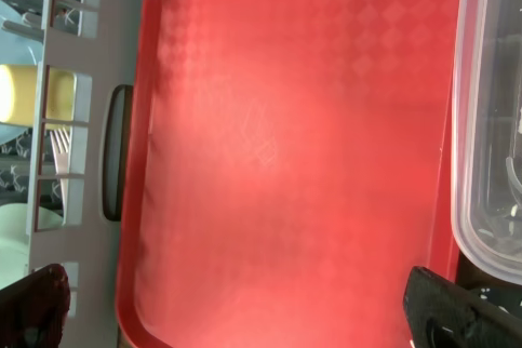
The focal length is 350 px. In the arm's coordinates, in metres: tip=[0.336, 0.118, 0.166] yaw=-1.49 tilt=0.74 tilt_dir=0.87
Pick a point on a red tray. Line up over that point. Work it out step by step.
Red tray: at (286, 214)
Spot straight below the gripper: (374, 218)
Gap right in the image ≈ -0.066 m
Gap up in the image ≈ -0.002 m
Image right, in the arm's axes = (cos(yaw), sin(yaw)) = (cos(-1.49), sin(-1.49)) = (0.081, -0.997)
Image up, in the arm's axes = (-sin(yaw), cos(yaw)) = (0.997, 0.081)
Move = gap right * image right + gap up * image up = -0.066 * (0.081, -0.997) + (-0.002) * (0.997, 0.081) = (-0.007, 0.066) m
Goal = tip + move = (0.336, 0.118) + (-0.007, 0.066) = (0.329, 0.184) m
Length of the move = sqrt((-0.007)^2 + 0.066^2) = 0.066 m
Lined up already (within 0.02 m)? 0.066 >= 0.02, so no
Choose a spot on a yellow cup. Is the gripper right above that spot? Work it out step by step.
Yellow cup: at (13, 77)
Spot straight below the gripper: (374, 218)
Gap right in the image ≈ -0.295 m
Gap up in the image ≈ 0.119 m
Image right, in the arm's axes = (cos(yaw), sin(yaw)) = (cos(-1.49), sin(-1.49)) = (0.081, -0.997)
Image up, in the arm's axes = (-sin(yaw), cos(yaw)) = (0.997, 0.081)
Move = gap right * image right + gap up * image up = -0.295 * (0.081, -0.997) + 0.119 * (0.997, 0.081) = (0.095, 0.304) m
Goal = tip + move = (0.336, 0.118) + (0.095, 0.304) = (0.431, 0.422) m
Length of the move = sqrt(0.095^2 + 0.304^2) = 0.318 m
Lined up (within 0.02 m)? 0.318 >= 0.02, so no
